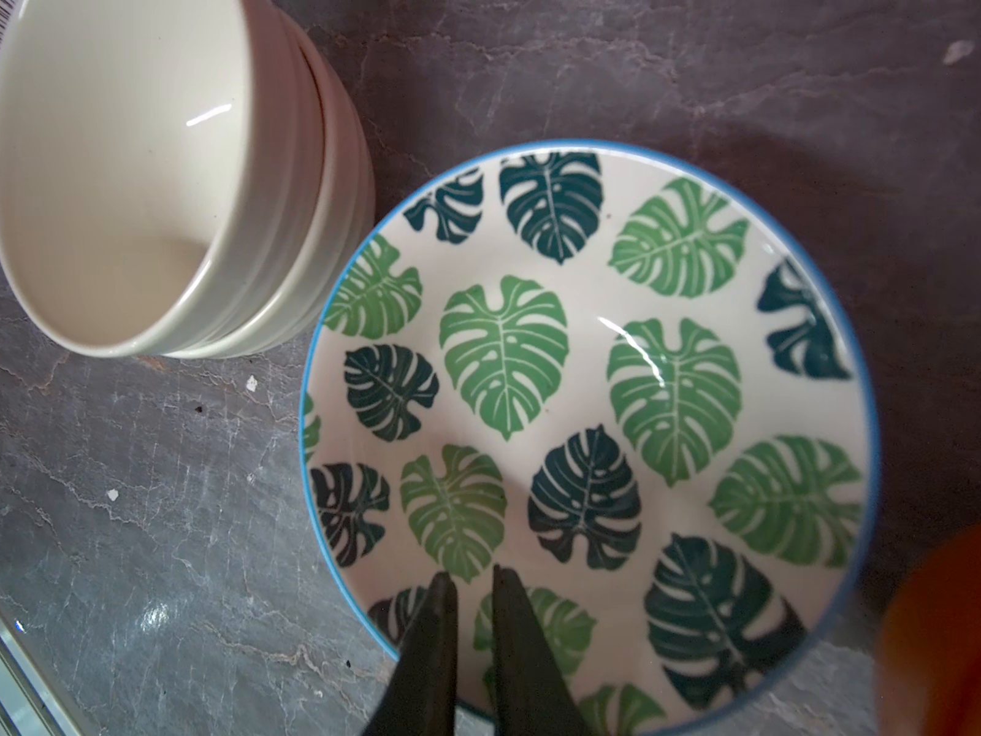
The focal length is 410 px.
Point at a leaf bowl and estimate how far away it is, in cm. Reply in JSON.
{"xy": [588, 392], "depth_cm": 13.2}
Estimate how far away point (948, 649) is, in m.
0.083
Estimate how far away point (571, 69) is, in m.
0.161
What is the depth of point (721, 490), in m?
0.104
